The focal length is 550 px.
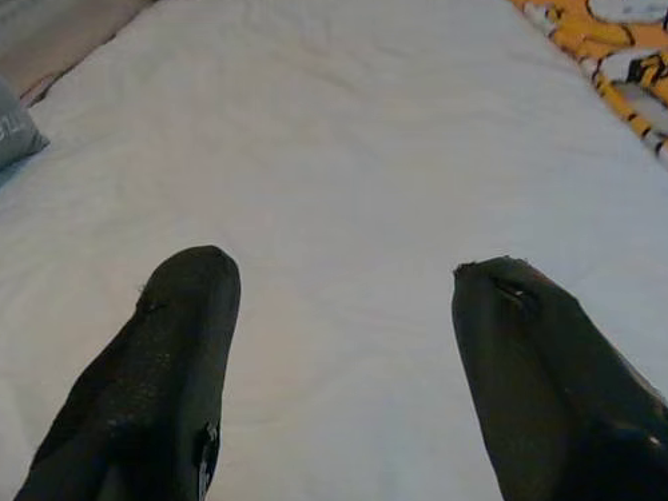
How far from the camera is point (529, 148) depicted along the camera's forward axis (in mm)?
557

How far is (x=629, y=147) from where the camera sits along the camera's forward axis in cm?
54.0

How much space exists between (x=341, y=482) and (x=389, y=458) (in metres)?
0.032

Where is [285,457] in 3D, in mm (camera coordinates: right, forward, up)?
(-30, 335, -127)

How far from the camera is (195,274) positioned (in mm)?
87

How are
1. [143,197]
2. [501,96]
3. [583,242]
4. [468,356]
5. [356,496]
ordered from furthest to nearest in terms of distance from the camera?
[501,96], [143,197], [583,242], [356,496], [468,356]

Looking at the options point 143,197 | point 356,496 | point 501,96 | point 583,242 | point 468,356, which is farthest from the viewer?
point 501,96

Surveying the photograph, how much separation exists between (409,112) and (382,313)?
1.041 feet

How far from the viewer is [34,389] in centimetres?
37.3

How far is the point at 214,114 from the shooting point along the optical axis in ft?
2.239

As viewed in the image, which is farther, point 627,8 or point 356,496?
point 627,8

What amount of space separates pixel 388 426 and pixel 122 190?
37.9 cm

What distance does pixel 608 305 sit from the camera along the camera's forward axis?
0.395 m

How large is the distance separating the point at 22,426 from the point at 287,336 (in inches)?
7.43

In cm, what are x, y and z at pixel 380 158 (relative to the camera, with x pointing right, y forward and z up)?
(4.9, 56.7, 9.6)

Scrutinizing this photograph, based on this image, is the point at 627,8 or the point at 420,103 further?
the point at 627,8

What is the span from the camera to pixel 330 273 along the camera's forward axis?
17.38 inches

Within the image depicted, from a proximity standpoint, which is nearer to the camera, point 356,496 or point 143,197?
point 356,496

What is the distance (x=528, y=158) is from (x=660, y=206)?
0.408 feet

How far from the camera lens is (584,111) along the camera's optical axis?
60.1 centimetres

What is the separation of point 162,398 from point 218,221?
1.497ft

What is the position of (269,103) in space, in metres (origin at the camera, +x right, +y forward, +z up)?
(-0.083, 0.693, 0.190)

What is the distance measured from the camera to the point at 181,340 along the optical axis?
6.9 centimetres
